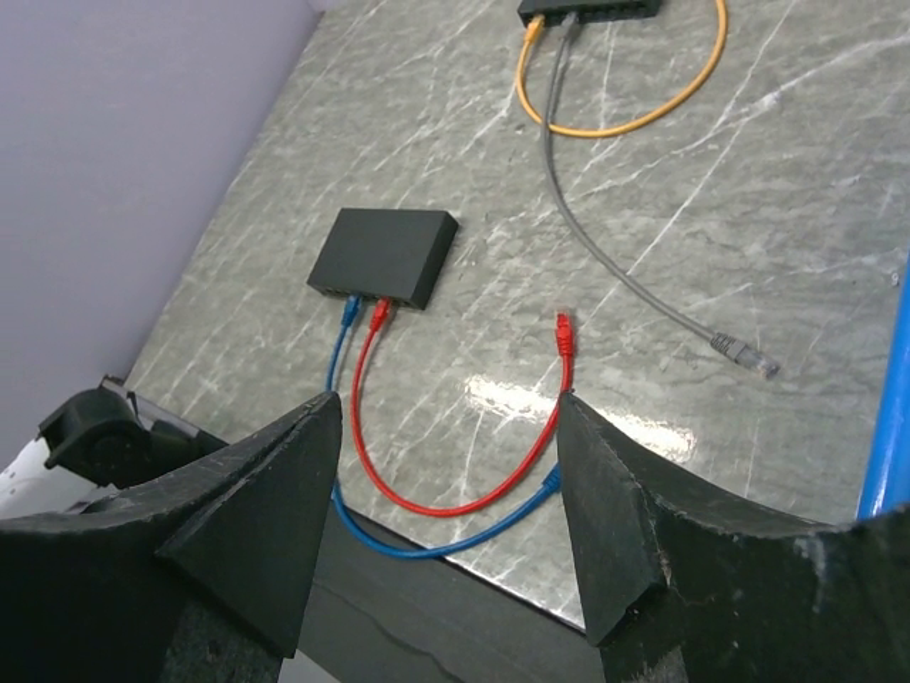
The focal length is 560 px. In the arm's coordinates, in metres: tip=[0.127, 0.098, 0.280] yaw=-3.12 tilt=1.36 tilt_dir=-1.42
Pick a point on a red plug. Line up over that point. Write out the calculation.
Red plug: at (563, 320)
Where the gripper would land: (673, 528)
Offset right in the image ≈ -0.060 m
Offset up in the image ≈ 0.164 m
Image right, in the arm's axes = (cos(yaw), sin(yaw)) = (cos(-3.12), sin(-3.12)) = (-1.000, -0.022)
Image up, in the arm's axes = (-sin(yaw), cos(yaw)) = (0.022, -1.000)
Move = offset right · image right + offset up · image up = -0.060 · (-1.000, -0.022) + 0.164 · (0.022, -1.000) = (0.064, -0.163) m
Goal = tip + move = (0.127, 0.098) + (0.064, -0.163) = (0.191, -0.065) m
Length of the move = √(0.064² + (-0.163)²) = 0.175 m
Lined up before moving (within 0.02 m)? 0.175 ≥ 0.02, so no
